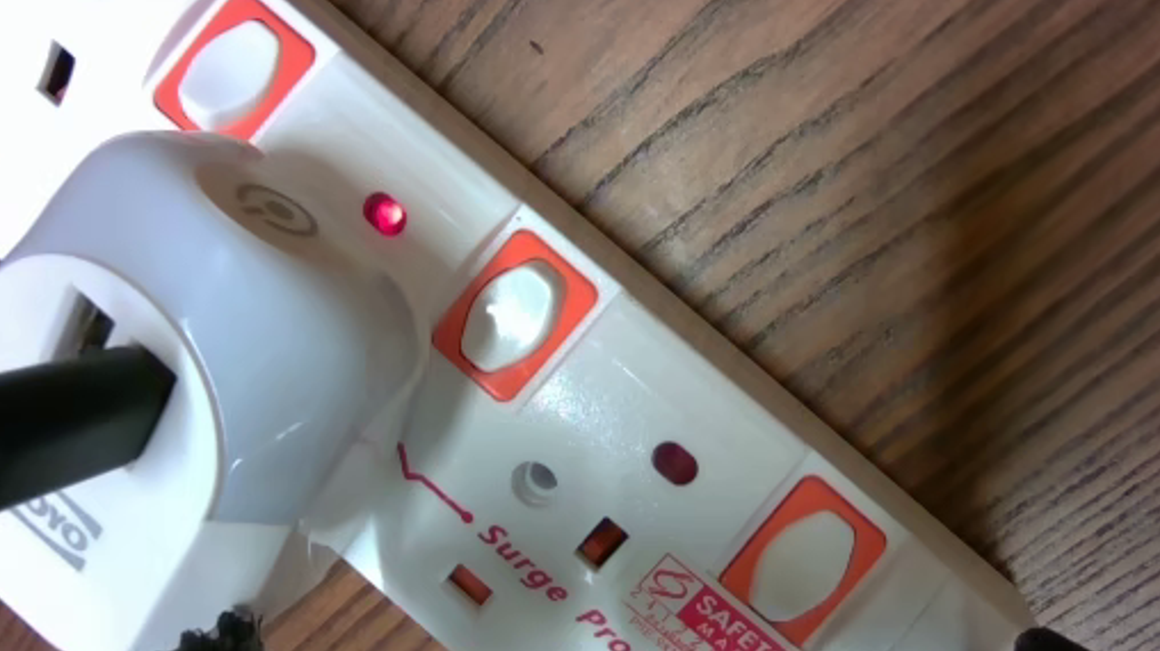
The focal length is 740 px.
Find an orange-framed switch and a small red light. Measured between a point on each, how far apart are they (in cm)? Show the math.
Orange-framed switch: pixel (811, 551), depth ≈ 10.5 cm
Small red light: pixel (387, 213), depth ≈ 10.6 cm
Offset across the image ≈ 7.8 cm
Depth offset = 10.6 − 10.5 = 0.1 cm
Total distance = √(offset across the image² + depth offset²) = √(7.8² + 0.1²) = 7.8 cm
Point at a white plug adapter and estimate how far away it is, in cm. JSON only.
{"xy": [183, 256], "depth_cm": 7.7}
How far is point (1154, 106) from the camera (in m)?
0.102
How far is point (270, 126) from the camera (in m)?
0.107
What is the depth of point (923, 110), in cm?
10.9
